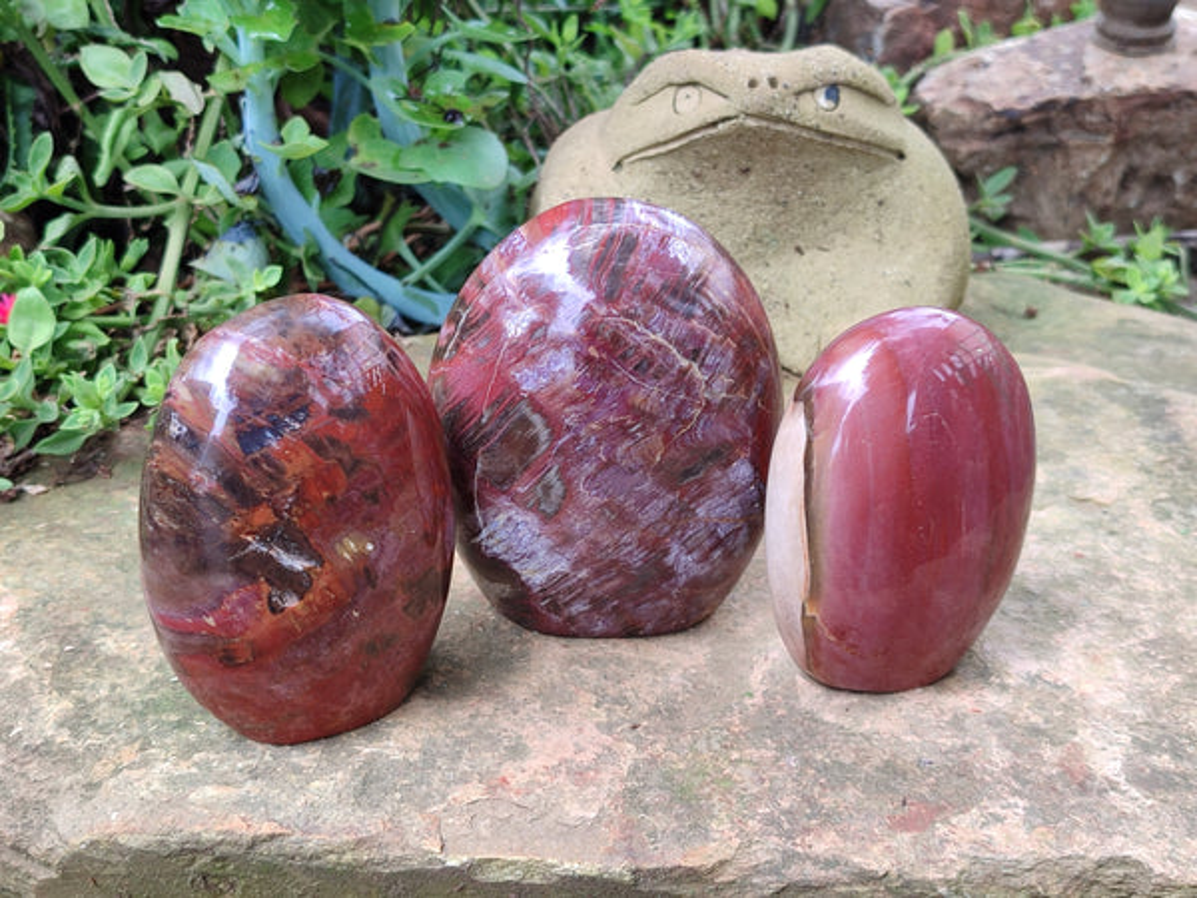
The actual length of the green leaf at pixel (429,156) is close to 6.6cm.
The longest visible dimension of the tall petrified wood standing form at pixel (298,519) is 13.6cm.
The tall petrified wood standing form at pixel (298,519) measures 9.4cm across.
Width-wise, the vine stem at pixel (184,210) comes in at 0.7cm.
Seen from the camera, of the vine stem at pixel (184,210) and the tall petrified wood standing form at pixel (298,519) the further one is the vine stem.
